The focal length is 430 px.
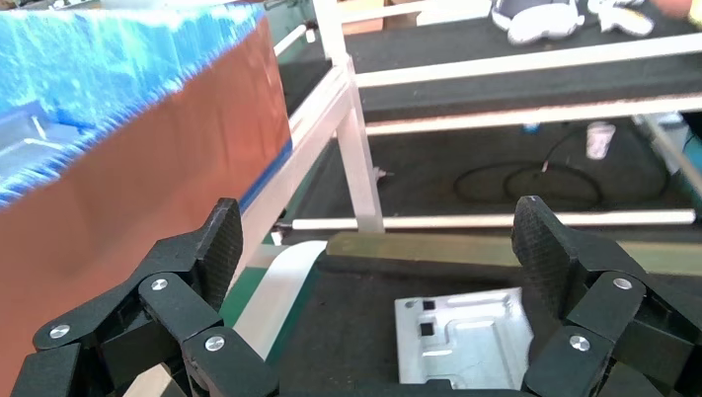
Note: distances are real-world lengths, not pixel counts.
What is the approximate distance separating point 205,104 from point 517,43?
107.2 cm

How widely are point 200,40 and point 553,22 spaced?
1.02m

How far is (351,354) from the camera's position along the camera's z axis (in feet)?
1.29

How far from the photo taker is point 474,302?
0.41 meters

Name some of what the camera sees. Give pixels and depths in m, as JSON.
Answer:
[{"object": "box wall", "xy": [81, 232], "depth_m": 0.137}, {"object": "lone bracket", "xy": [460, 338], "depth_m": 0.384}]

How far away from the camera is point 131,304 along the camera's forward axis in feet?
0.35

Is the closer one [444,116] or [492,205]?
[444,116]

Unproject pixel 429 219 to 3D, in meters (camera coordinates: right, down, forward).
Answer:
(0.204, 0.054, 1.114)

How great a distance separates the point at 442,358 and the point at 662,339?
0.29m

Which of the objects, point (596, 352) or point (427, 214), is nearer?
point (596, 352)

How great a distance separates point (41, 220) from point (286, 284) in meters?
0.42

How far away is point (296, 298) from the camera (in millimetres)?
471

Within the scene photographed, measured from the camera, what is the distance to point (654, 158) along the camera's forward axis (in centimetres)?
119.7

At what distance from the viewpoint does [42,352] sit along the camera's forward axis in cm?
8.5

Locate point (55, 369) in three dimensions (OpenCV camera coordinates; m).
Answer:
(-0.055, 0.032, 0.080)

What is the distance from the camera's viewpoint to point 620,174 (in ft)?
3.83

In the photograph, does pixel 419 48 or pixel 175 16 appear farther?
pixel 419 48

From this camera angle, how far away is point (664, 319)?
100mm
